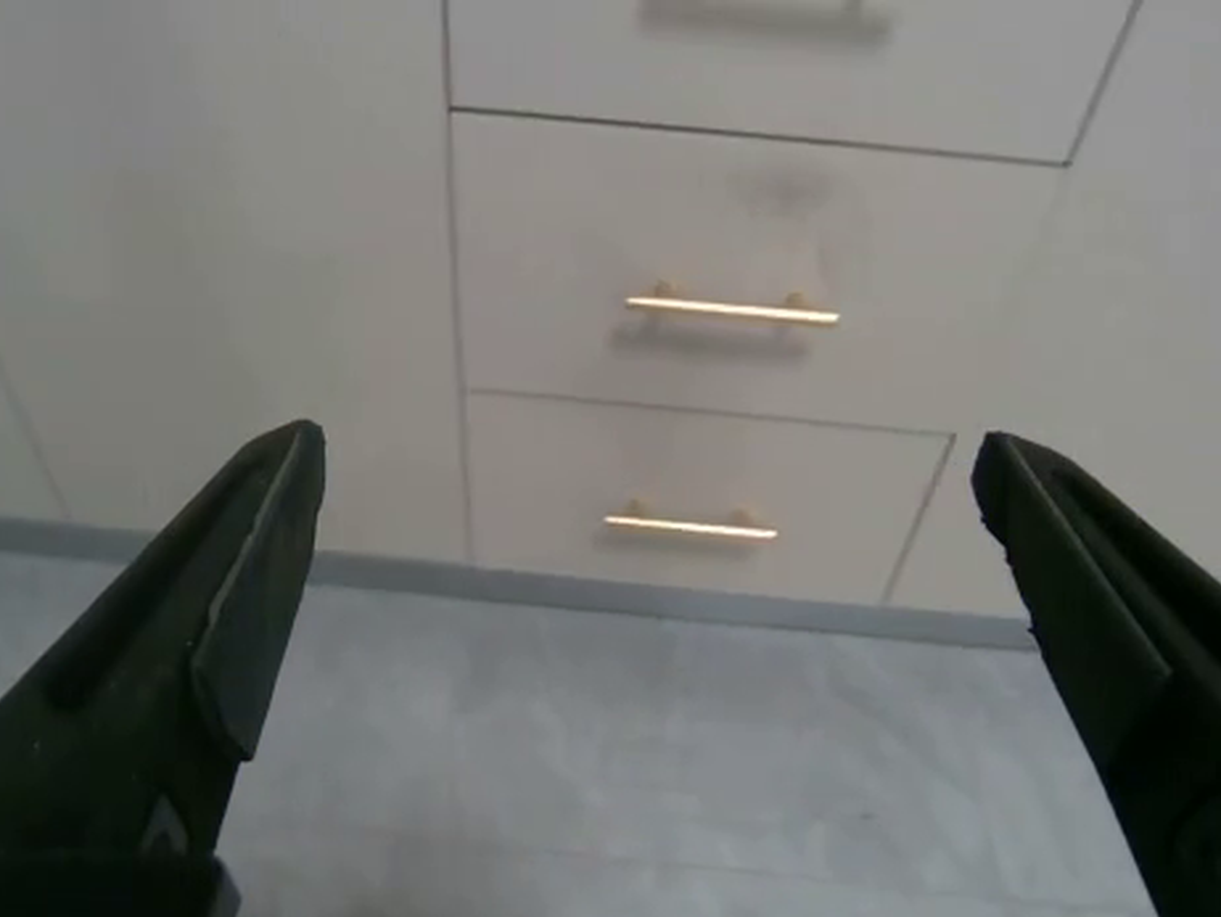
The bottom drawer: how long, in cm? Answer in a sentence.

Tip to tip, the bottom drawer measures about 37 centimeters.

Can you tell how far the bottom drawer is from the camera, in cm? Answer in a sentence.

The distance between the lens and the bottom drawer is 72 centimeters.

